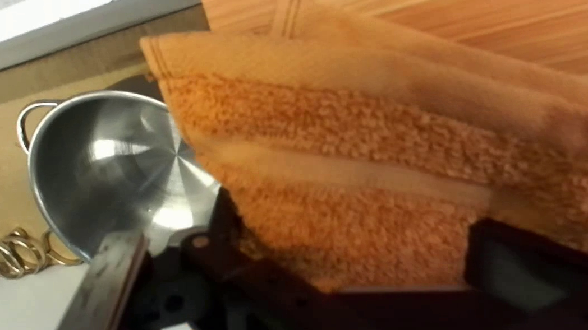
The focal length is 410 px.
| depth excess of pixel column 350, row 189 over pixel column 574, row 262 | 0.026 metres |
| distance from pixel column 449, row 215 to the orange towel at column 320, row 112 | 0.049 metres |
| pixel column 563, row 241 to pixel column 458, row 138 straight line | 0.040 metres |
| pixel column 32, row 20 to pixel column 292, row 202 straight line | 0.133 metres |
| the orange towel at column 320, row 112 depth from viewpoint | 0.120 metres |
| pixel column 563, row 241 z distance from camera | 0.117 metres |
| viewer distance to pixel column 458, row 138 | 0.118 metres |
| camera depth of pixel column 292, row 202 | 0.127 metres |
